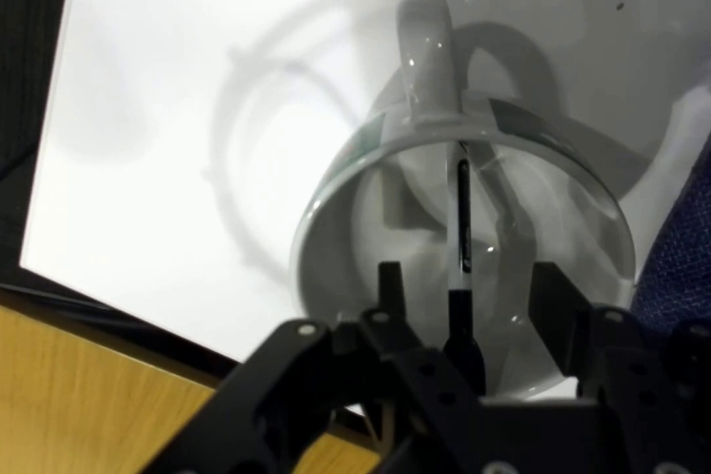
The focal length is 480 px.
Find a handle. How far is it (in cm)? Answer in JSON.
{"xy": [424, 20], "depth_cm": 15.3}
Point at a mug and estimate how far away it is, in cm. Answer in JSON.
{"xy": [547, 218], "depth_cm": 22.3}
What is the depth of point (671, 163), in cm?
23.7
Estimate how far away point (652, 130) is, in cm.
22.9
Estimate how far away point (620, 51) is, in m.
0.212
